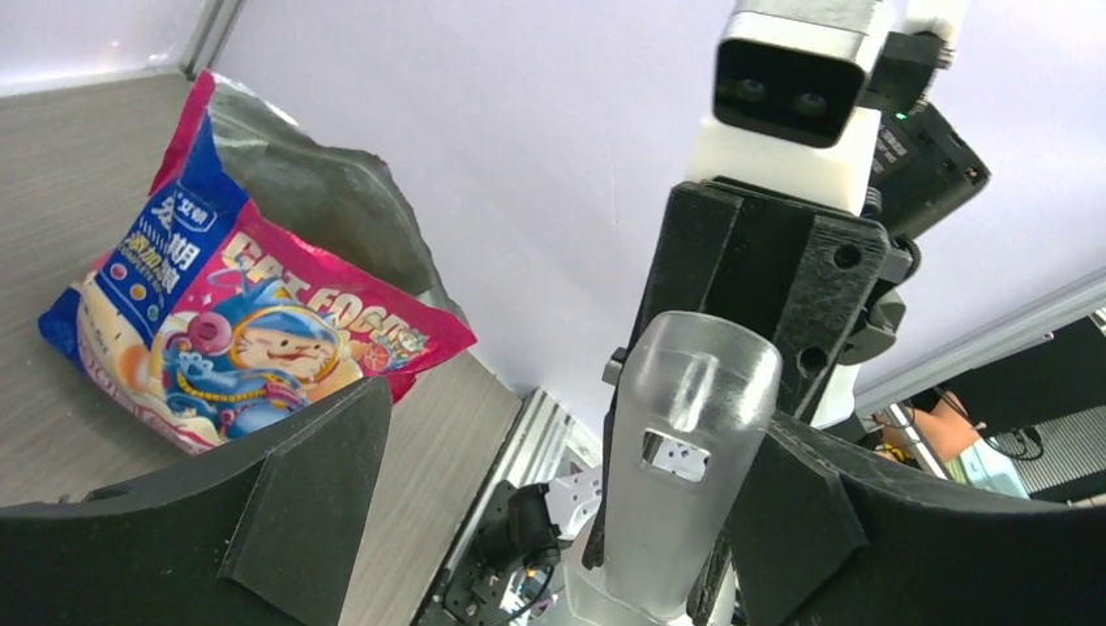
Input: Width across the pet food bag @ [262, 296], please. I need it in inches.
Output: about 9.7 in
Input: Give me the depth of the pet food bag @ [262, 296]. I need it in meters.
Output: about 0.412 m
